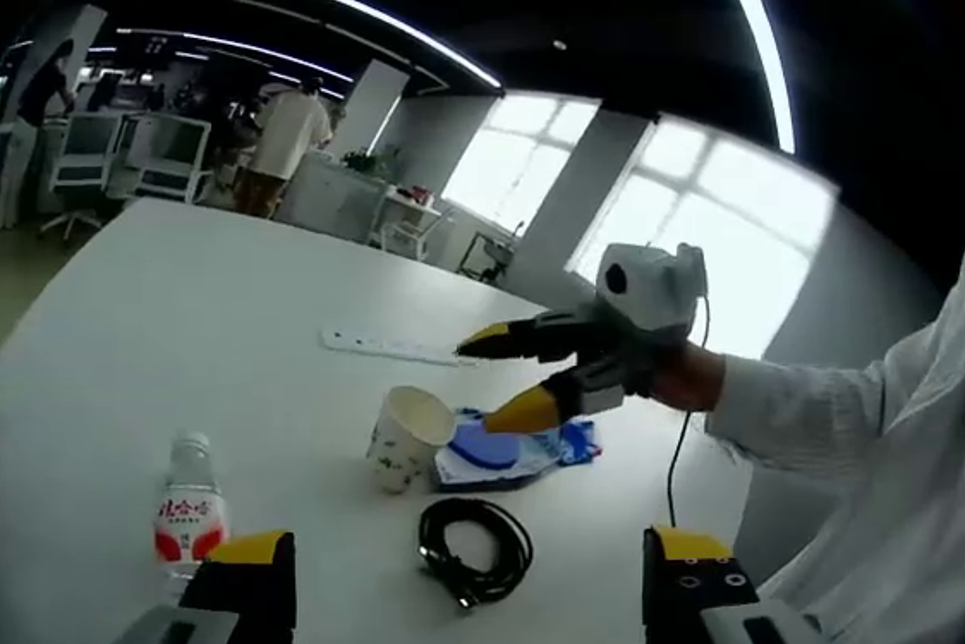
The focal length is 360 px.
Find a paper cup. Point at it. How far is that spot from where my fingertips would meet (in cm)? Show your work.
Where the fingertips would meet: at (462, 516), depth ≈ 12.4 cm
Paper cup: at (418, 409), depth ≈ 33.2 cm
Forward = object depth - fingertip depth = 33.2 - 12.4 = 20.8 cm
Right of the fingertips ≈ -4.5 cm
Down from the fingertips ≈ -2.0 cm
Straight-line distance = √(forward² + right² + down²) = √(20.8² + (-4.5)² + (-2.0)²) = 21.4 cm
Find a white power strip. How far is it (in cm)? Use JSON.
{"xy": [333, 337], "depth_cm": 49.2}
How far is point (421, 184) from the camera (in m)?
4.751
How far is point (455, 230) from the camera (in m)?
4.017
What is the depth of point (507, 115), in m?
3.647
